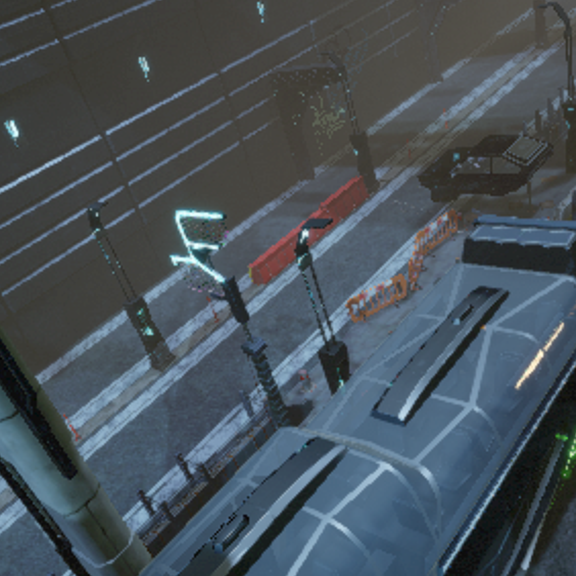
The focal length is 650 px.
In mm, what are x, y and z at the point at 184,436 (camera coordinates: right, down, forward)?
(-2772, 4046, 17291)

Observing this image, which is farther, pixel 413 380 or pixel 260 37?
pixel 260 37

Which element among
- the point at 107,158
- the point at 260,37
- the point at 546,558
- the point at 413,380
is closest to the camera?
the point at 413,380

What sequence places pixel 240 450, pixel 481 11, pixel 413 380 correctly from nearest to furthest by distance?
pixel 413 380 → pixel 240 450 → pixel 481 11

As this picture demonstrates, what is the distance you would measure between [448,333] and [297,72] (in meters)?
20.1

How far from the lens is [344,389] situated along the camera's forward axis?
1539 centimetres

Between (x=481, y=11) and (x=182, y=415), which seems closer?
(x=182, y=415)

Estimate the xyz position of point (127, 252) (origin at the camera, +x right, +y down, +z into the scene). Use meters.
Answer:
(-6.04, -1.23, 24.89)

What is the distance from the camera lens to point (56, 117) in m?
22.3

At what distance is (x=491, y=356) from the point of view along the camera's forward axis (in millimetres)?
12294

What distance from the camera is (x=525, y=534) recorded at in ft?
33.7

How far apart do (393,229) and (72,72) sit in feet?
40.1

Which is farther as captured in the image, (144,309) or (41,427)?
(144,309)

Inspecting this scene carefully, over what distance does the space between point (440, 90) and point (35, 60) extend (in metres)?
22.5

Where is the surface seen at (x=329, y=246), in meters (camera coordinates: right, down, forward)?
(1.56, -1.44, 24.47)

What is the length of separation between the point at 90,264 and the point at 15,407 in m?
16.4

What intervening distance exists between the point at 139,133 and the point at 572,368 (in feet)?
60.7

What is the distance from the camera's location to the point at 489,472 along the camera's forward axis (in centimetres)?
911

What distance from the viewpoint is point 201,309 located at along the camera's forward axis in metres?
23.2

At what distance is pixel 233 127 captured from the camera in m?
27.8

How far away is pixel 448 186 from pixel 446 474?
14.5 meters

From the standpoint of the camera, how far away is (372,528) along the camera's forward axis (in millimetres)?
9654

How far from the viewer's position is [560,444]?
10.9m
